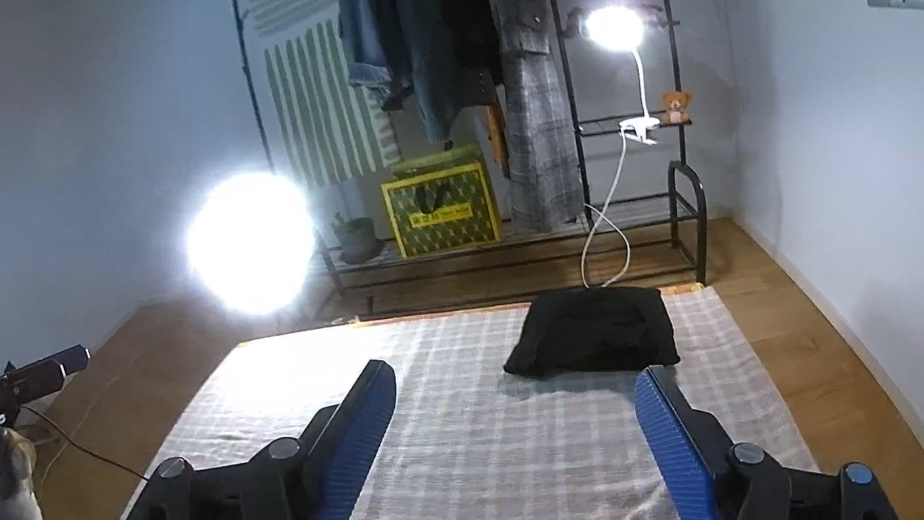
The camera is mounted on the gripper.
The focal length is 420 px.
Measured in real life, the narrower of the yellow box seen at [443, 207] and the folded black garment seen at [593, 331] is the folded black garment.
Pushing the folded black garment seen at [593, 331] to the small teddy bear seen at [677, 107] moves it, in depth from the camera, farther
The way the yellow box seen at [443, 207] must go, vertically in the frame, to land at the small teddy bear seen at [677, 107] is up.
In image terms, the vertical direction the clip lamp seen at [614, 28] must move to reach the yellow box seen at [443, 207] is down.
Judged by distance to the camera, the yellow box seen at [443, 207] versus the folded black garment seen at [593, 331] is farther.
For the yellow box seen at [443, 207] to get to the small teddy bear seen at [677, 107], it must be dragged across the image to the right.
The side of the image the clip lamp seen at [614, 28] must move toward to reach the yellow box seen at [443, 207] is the left.
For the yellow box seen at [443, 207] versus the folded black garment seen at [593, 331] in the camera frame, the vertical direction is up.
